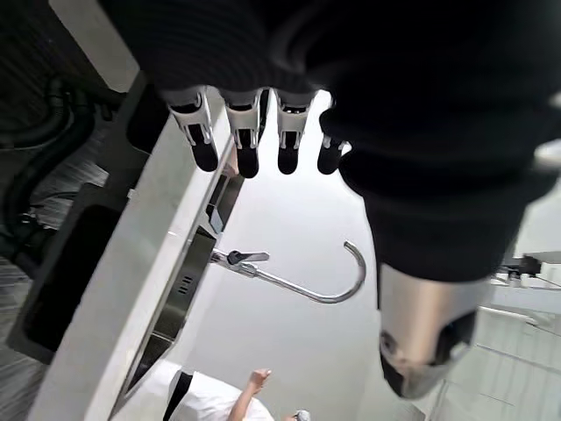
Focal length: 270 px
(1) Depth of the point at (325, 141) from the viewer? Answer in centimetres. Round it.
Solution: Roughly 16 centimetres.
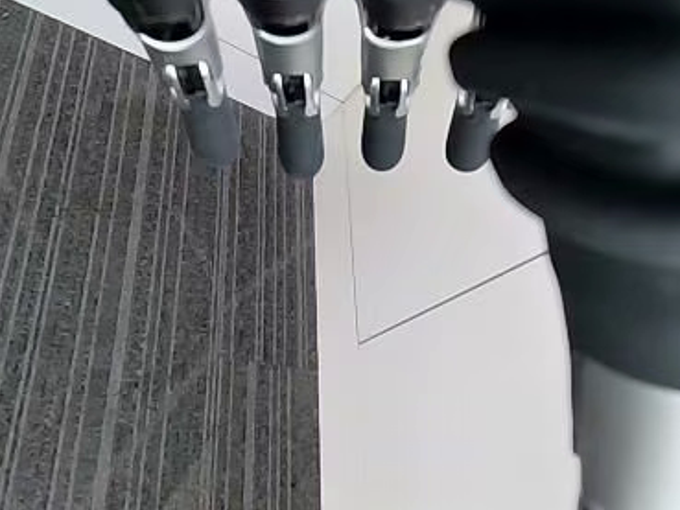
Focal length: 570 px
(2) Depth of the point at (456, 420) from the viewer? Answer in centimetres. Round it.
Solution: Roughly 57 centimetres.
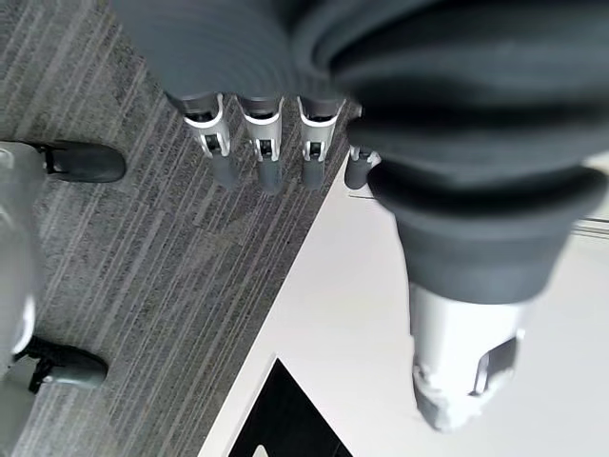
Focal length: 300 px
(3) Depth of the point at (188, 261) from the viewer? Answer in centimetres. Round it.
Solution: Roughly 64 centimetres.
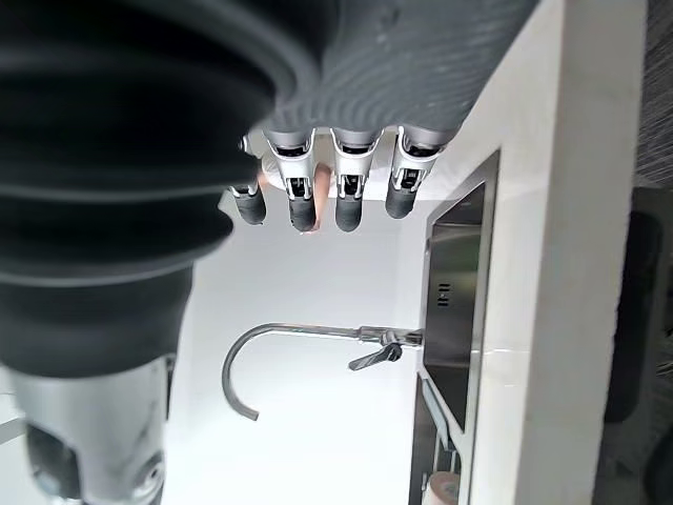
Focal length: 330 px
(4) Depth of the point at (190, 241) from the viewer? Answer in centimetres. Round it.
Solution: Roughly 6 centimetres.
